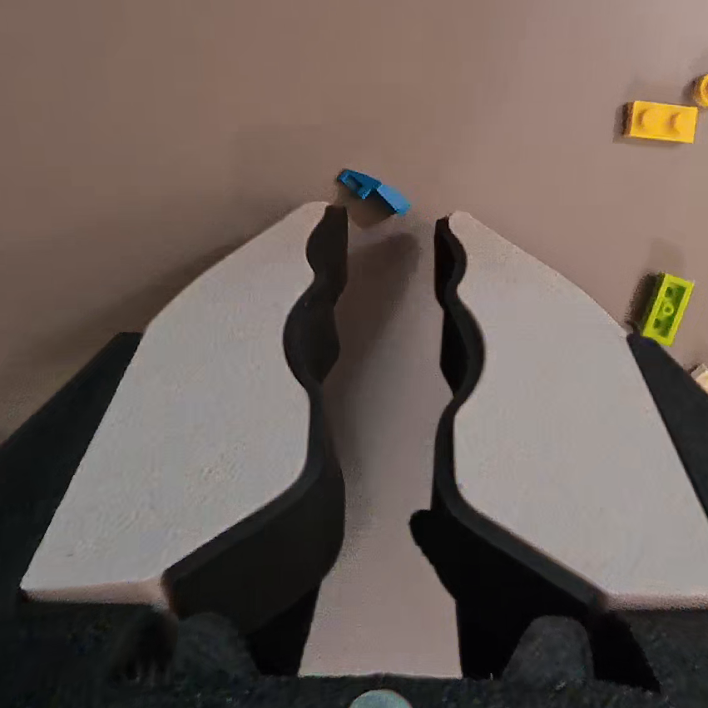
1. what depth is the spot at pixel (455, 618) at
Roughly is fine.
It's roughly 7 inches from the lens.
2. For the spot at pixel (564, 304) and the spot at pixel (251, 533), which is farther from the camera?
The more distant is the spot at pixel (564, 304).
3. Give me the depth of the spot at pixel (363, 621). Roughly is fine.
Around 7 inches.
